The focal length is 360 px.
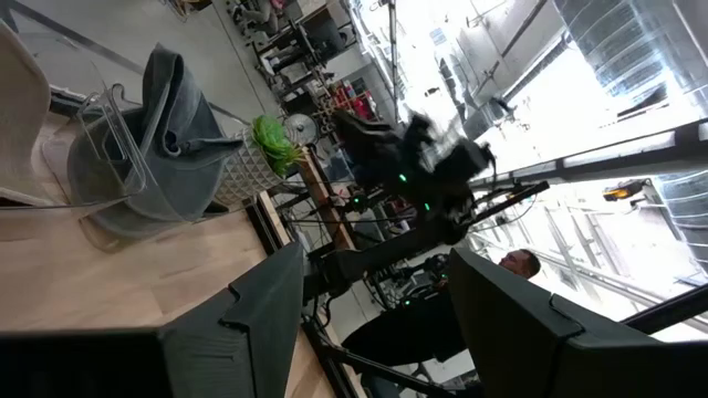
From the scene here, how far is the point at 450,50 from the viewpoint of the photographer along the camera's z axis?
5066 millimetres

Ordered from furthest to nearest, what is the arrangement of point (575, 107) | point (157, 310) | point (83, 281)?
point (575, 107) → point (157, 310) → point (83, 281)

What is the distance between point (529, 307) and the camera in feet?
0.229

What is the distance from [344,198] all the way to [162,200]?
1.865 m

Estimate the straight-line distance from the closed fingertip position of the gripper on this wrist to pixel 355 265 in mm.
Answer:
696

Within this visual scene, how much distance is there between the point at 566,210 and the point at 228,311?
17.713ft

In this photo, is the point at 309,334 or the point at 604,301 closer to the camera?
the point at 309,334

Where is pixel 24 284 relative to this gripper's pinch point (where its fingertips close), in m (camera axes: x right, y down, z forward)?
(-0.301, 0.053, 0.202)

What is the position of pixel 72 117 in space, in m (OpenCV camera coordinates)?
(-0.363, -0.108, 0.453)

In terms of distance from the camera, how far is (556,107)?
363.3 centimetres

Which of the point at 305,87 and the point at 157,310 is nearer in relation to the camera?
the point at 157,310

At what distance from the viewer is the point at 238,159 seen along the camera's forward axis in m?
0.691

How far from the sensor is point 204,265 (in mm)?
584

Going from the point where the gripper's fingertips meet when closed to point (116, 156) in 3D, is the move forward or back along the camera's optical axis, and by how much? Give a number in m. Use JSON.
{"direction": "forward", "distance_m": 0.257}

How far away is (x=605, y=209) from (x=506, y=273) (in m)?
4.858

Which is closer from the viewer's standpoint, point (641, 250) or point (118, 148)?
point (118, 148)

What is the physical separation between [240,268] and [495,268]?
0.668 m

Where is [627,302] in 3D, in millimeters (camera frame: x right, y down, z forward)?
(3087, 1139, 4032)

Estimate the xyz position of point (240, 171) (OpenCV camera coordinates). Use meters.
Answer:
(-0.225, -0.059, 0.697)

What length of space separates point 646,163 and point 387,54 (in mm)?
3789

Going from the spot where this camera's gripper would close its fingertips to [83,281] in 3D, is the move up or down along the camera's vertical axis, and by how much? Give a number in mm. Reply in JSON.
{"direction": "down", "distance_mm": 62}

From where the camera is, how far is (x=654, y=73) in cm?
234.3

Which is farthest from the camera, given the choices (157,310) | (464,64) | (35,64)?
(464,64)

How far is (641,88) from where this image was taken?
2.488m

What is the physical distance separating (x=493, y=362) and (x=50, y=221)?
442 millimetres

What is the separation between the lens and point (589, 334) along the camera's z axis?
0.198 feet

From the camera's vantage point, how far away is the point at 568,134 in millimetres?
3588
